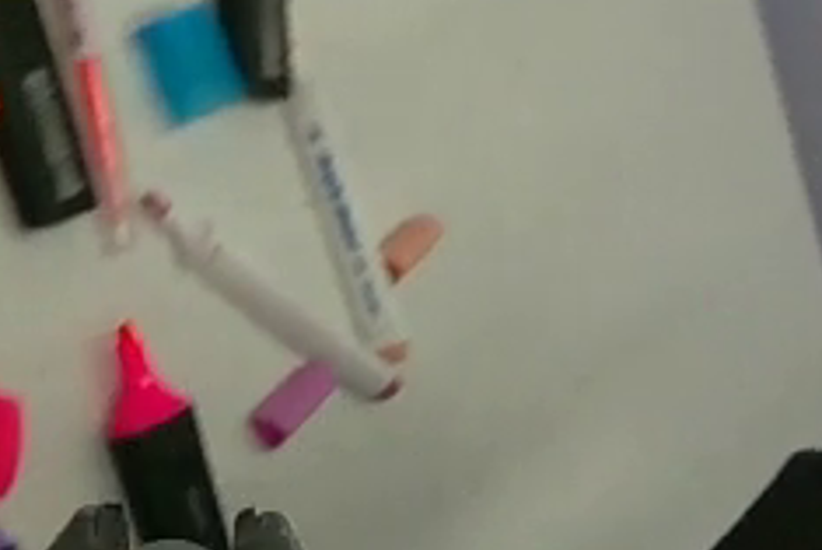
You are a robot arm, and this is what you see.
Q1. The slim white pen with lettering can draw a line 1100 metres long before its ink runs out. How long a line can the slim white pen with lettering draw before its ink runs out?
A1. It can draw a line 1100 metres long.

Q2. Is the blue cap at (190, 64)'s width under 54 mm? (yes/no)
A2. Yes

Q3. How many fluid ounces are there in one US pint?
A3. 16 fluid ounces

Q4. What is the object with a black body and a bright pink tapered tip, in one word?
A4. Highlighter

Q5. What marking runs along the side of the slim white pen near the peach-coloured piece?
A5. Dark blue lettering

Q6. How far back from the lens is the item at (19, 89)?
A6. Approximately 344 mm

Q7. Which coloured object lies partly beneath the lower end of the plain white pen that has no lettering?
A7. The purple cap lies partly under that end of the pen.

